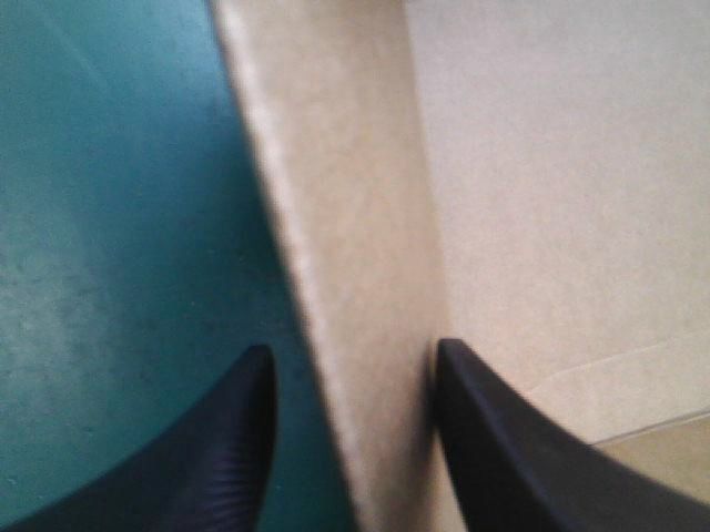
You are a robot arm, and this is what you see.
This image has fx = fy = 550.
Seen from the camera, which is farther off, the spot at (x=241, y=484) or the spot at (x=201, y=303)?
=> Looking at the spot at (x=241, y=484) and the spot at (x=201, y=303), the one further back is the spot at (x=201, y=303).
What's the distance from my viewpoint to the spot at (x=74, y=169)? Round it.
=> The spot at (x=74, y=169) appears at a camera distance of 17 cm.
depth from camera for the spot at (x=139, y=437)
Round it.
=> The camera sees the spot at (x=139, y=437) at a depth of 19 cm.
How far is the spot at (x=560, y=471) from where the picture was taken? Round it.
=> Measured from the camera, the spot at (x=560, y=471) is 7 cm away.
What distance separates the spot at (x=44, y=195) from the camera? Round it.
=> The distance from the camera to the spot at (x=44, y=195) is 17 cm.
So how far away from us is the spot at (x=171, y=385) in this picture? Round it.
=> The distance from the camera to the spot at (x=171, y=385) is 19 cm.
